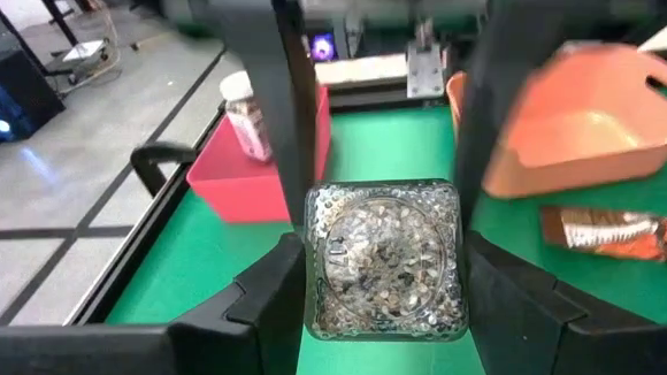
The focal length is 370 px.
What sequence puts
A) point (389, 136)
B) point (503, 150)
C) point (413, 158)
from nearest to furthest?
point (503, 150), point (413, 158), point (389, 136)

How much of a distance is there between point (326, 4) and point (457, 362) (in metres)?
0.25

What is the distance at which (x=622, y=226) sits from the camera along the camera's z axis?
29.3 cm

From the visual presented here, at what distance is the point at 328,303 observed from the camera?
0.10 metres

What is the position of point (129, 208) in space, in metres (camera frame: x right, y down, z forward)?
(-1.078, 0.113, 1.996)

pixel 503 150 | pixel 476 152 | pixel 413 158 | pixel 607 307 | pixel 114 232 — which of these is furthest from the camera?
pixel 114 232

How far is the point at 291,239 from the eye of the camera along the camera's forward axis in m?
0.10

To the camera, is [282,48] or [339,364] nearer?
[282,48]

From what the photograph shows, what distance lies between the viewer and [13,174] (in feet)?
8.42

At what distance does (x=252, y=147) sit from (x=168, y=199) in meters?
0.12

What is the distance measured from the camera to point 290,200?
0.13 m

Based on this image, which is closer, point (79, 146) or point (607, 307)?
point (607, 307)

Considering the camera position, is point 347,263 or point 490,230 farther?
point 490,230

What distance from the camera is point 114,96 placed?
3.29 metres

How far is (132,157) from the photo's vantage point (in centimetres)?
51.7

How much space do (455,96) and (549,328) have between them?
413mm

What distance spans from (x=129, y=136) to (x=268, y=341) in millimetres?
2983

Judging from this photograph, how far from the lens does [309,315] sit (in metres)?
0.10

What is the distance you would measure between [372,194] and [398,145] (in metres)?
0.39

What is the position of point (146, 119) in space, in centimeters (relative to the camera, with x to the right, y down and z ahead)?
(-139.4, -51.1, 281.7)

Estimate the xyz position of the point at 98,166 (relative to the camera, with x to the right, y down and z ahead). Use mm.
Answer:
(-1503, -136, 2417)

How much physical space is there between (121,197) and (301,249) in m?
2.32

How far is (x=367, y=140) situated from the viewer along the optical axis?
1.630 feet
